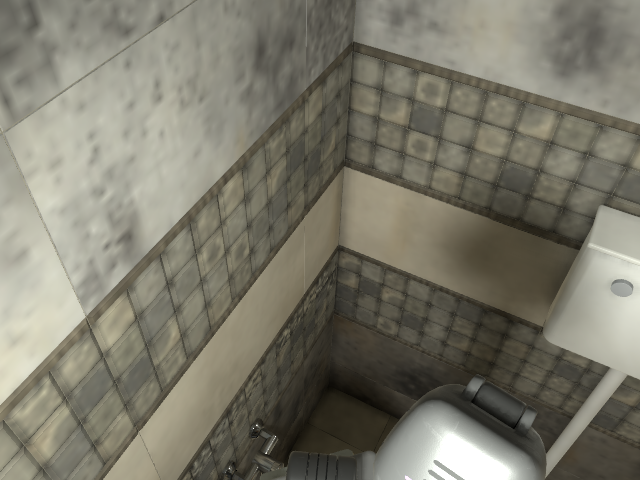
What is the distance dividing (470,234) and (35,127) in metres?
1.104

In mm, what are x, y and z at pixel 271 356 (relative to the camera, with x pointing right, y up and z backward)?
(-126, -304, -1562)

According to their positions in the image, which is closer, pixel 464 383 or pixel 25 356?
pixel 25 356

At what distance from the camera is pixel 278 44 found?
3.237 feet

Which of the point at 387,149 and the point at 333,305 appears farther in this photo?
the point at 333,305

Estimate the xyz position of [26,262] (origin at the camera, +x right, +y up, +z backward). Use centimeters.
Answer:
(-32.0, -2.5, -65.5)

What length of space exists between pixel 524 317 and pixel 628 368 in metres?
0.300

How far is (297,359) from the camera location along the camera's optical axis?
1.804m

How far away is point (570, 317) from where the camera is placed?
1.318 metres

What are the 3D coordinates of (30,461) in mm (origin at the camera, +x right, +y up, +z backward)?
(-381, -292, -790)

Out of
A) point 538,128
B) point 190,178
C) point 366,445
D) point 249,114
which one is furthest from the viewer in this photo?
point 366,445

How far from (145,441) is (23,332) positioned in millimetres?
468

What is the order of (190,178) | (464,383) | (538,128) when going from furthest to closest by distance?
1. (464,383)
2. (538,128)
3. (190,178)

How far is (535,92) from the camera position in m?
1.156

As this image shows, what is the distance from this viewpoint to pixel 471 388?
1.475 ft

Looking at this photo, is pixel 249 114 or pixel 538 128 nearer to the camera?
pixel 249 114

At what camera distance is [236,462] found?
1.627 meters

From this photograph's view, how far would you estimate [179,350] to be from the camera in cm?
106.6

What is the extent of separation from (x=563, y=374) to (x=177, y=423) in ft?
3.502

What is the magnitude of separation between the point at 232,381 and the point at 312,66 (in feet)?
2.358

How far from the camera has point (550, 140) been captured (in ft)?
3.968

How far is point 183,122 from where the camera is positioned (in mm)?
825

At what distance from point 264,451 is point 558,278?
88.1 cm
